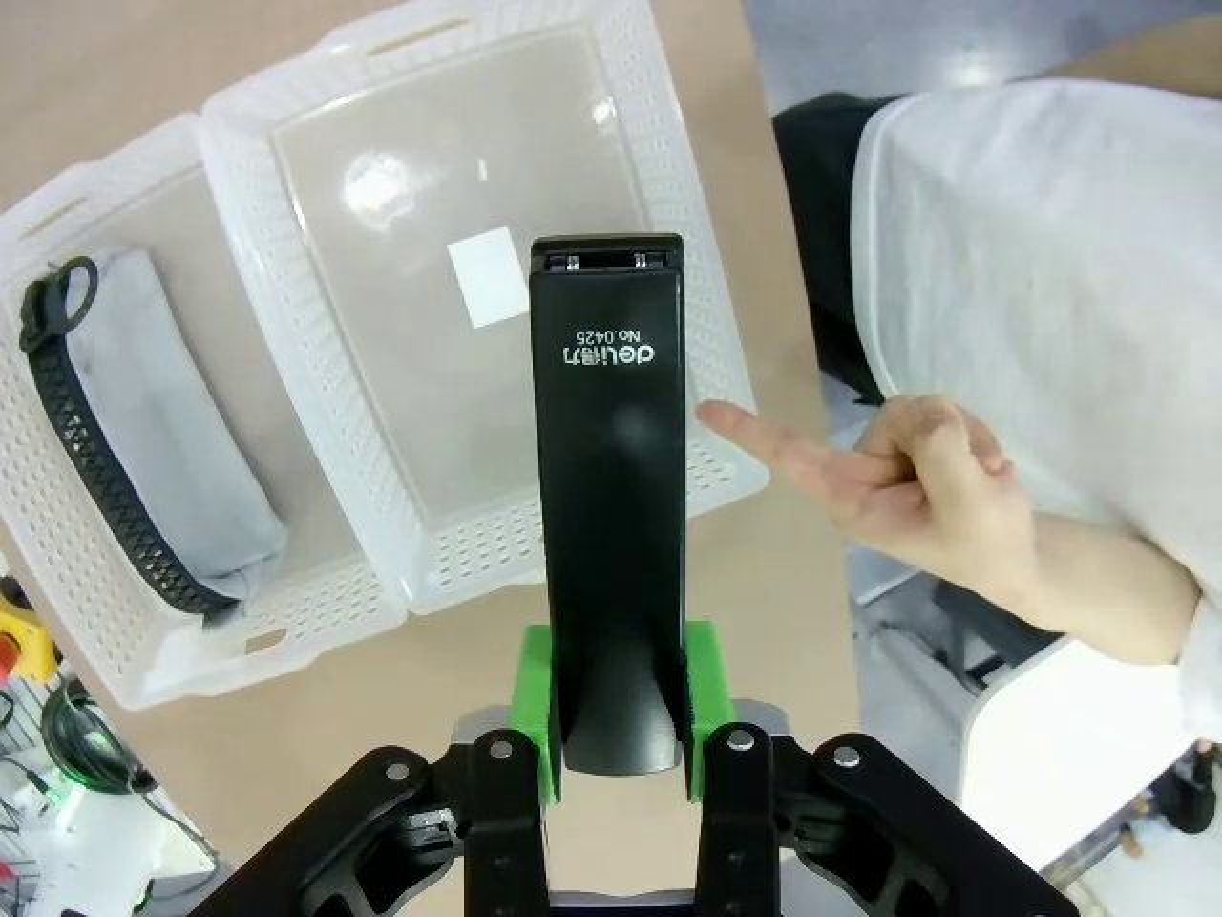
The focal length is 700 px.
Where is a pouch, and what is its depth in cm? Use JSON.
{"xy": [168, 430], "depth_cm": 34.1}
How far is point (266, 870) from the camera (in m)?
0.07
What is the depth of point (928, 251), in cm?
45.0
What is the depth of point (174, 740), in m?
0.44
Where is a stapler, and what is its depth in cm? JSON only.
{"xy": [611, 480], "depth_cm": 12.2}
